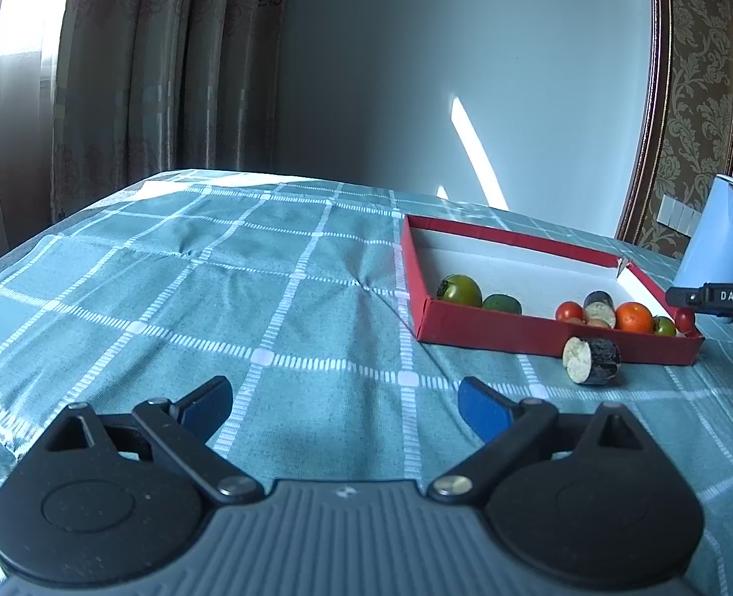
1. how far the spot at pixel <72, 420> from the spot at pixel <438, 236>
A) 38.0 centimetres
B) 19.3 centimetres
A)
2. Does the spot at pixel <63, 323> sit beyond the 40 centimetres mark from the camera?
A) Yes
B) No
B)
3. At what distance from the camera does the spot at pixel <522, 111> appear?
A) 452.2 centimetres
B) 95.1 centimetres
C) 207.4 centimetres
B)
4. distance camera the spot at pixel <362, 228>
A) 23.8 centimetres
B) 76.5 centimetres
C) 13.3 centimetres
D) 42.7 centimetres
D)
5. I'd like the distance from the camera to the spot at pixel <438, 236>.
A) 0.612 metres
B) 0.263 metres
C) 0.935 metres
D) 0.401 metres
D)
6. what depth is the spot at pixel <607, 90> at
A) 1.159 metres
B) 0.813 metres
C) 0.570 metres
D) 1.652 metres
B)
